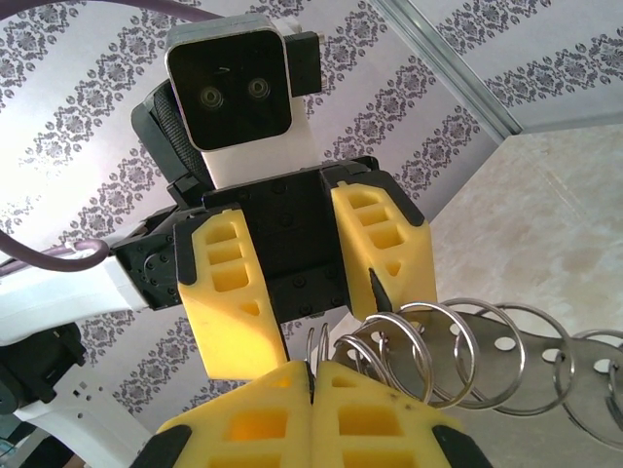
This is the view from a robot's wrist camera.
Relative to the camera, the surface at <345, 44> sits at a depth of 71 centimeters.
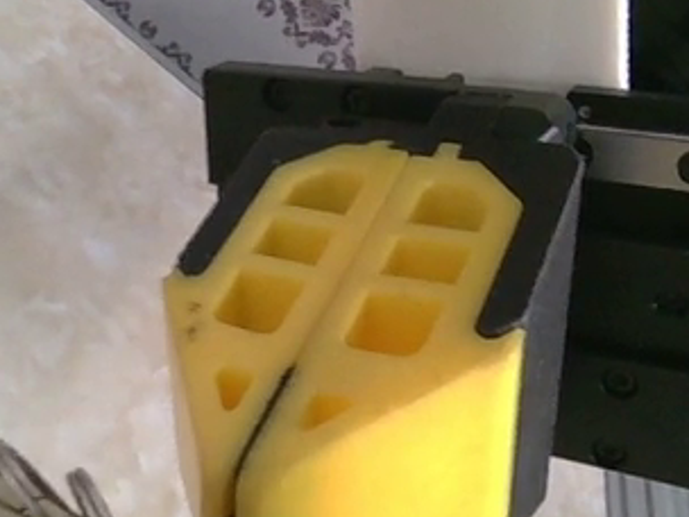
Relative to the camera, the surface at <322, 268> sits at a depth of 12 centimeters.
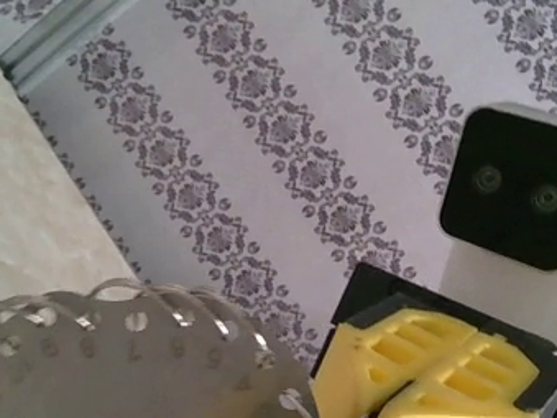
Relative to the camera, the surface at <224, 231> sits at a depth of 75 centimeters.
